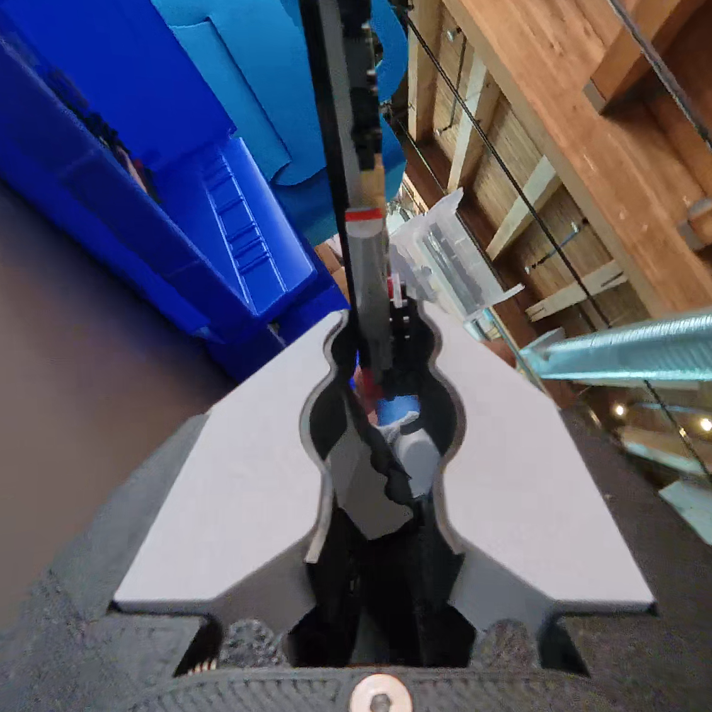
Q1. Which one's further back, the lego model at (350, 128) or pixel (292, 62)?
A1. pixel (292, 62)

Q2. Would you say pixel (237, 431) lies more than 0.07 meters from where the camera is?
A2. yes

